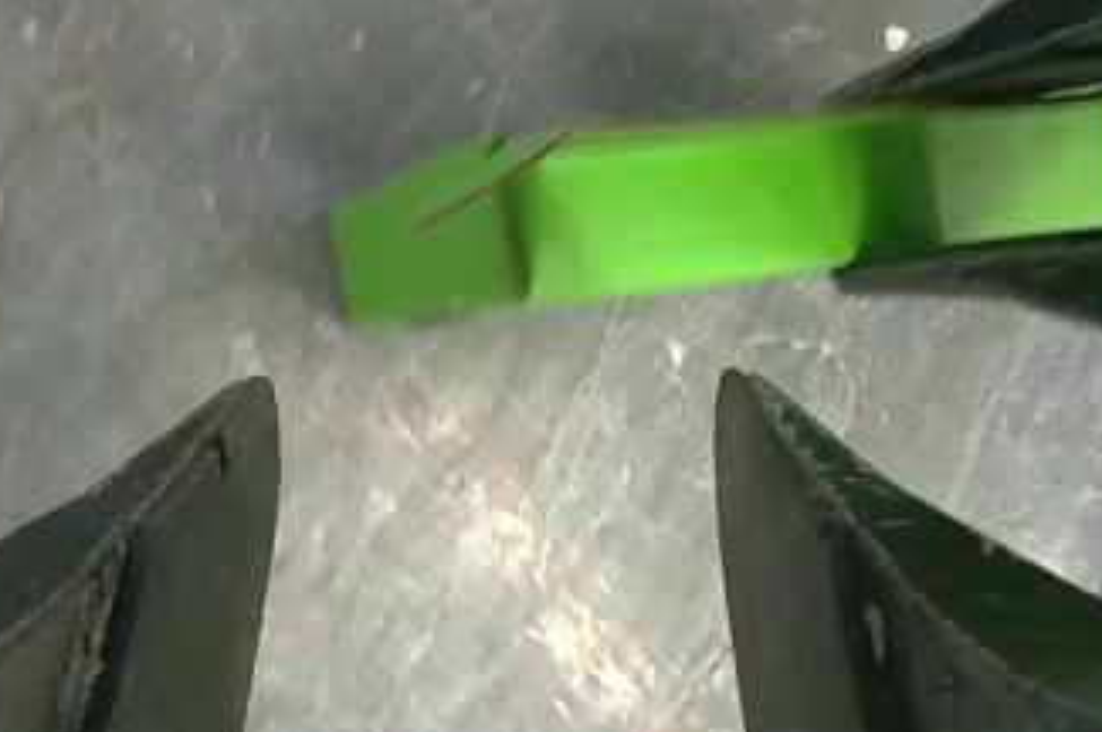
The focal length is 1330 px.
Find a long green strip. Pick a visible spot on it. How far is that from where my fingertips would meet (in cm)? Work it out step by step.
Where the fingertips would meet: pixel (491, 418), depth ≈ 14.9 cm
Long green strip: pixel (540, 221), depth ≈ 19.0 cm
Ahead = object depth - fingertip depth = 19.0 - 14.9 = 4.1 cm
Right of the fingertips ≈ 0.6 cm
Down from the fingertips ≈ -2.3 cm
Straight-line distance = √(ahead² + right² + down²) = √(4.1² + 0.6² + (-2.3)²) = 4.7 cm
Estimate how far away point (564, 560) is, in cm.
27.9
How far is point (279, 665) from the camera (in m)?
0.254
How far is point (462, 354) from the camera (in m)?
0.273
